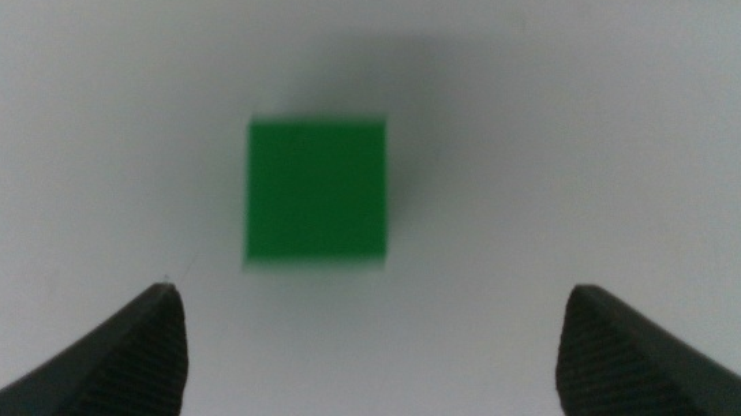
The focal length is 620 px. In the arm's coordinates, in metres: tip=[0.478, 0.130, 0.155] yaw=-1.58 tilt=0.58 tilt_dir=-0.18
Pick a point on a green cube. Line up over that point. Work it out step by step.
Green cube: at (317, 157)
Spot straight below the gripper: (313, 325)
Offset right in the image ≈ -0.004 m
Offset up in the image ≈ 0.058 m
Image right, in the arm's axes = (cos(yaw), sin(yaw)) = (cos(-1.58), sin(-1.58)) = (-0.009, -1.000)
Image up, in the arm's axes = (-sin(yaw), cos(yaw)) = (1.000, -0.009)
Move = offset right * image right + offset up * image up = -0.004 * (-0.009, -1.000) + 0.058 * (1.000, -0.009) = (0.058, 0.003) m
Goal = tip + move = (0.478, 0.130) + (0.058, 0.003) = (0.536, 0.133) m
Distance to move = sqrt(0.058^2 + 0.003^2) = 0.058 m
Lined up before moving (within 0.02 m)? 0.058 >= 0.02, so no
